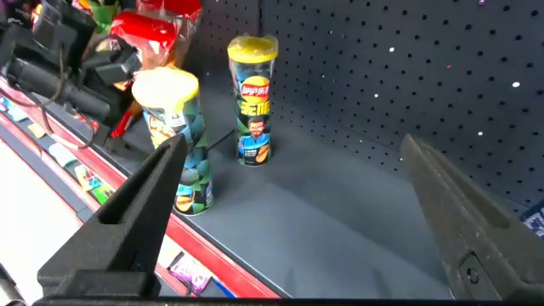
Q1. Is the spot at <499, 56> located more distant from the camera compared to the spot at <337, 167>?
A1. No.

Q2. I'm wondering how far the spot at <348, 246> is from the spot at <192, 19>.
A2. Going straight from the spot at <192, 19> to the spot at <348, 246> covers 51.3 cm.

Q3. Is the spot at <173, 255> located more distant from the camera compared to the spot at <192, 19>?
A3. Yes.

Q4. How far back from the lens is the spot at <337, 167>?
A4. Relative to the camera, the spot at <337, 167> sits at a depth of 50.8 cm.

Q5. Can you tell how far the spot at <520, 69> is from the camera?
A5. The distance from the camera to the spot at <520, 69> is 32.1 cm.

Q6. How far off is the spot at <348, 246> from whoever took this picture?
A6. From the look of it, the spot at <348, 246> is 39.5 cm from the camera.

